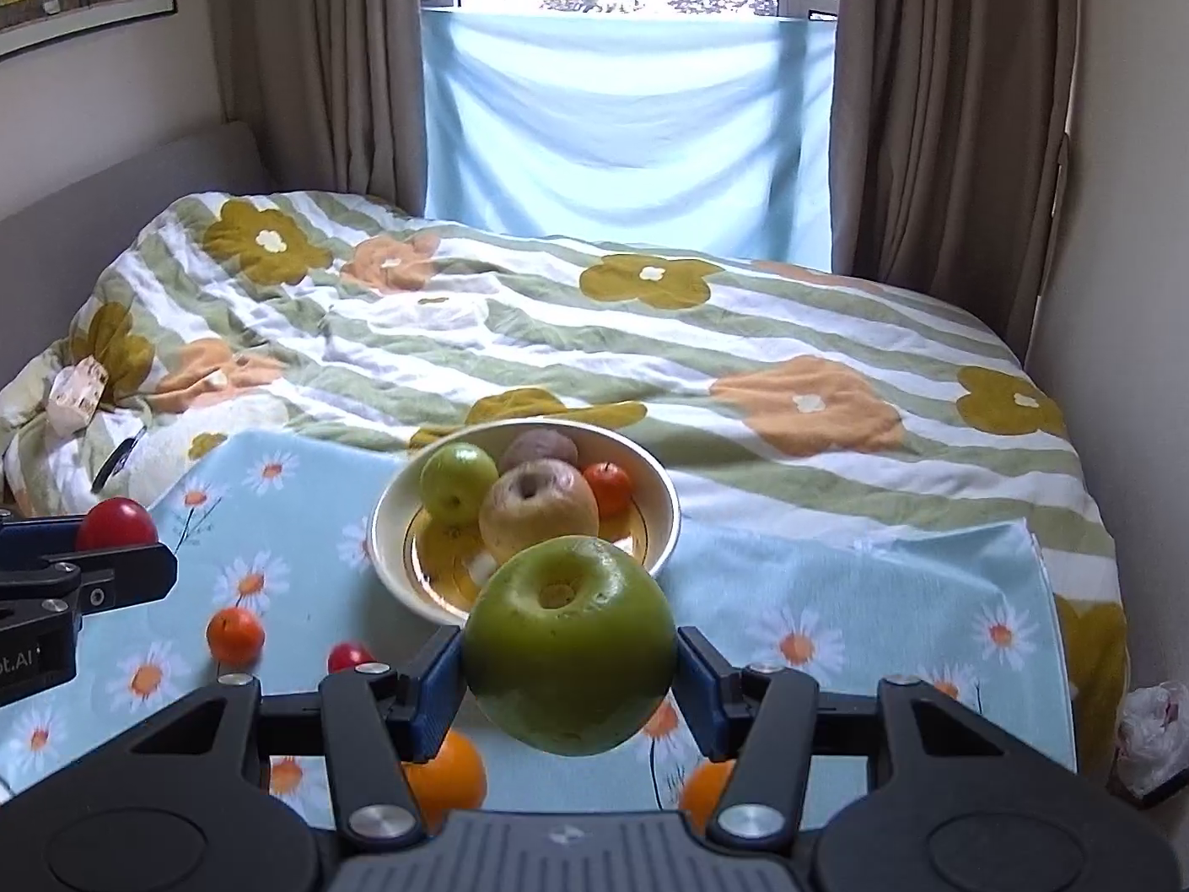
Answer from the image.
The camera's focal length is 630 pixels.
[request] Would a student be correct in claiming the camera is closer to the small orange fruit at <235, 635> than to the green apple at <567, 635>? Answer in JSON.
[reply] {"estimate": "no"}
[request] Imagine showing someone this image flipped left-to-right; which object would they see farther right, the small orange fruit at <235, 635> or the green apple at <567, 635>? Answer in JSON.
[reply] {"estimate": "the small orange fruit"}
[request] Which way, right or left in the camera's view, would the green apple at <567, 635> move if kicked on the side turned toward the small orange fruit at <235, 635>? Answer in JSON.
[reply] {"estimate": "right"}
